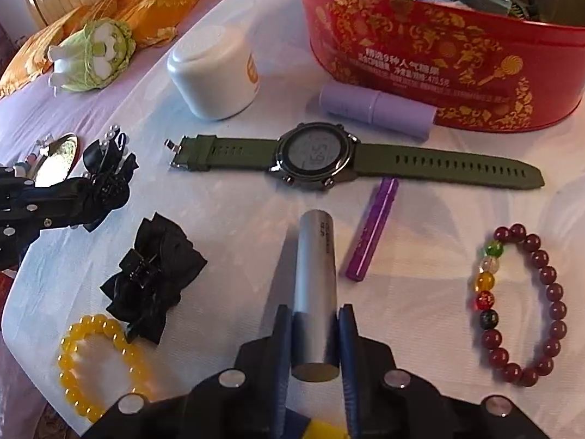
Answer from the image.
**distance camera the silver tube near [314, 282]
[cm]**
That's 13.4 cm.

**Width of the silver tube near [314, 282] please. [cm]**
Around 1.8 cm across.

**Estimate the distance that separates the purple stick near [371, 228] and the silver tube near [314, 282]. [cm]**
Approximately 4.9 cm.

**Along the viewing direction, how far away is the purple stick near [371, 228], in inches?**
The depth is 6.6 in.

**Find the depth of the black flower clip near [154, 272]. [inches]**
Close to 6.2 in.

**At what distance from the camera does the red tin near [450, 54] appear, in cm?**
That's 15.2 cm.

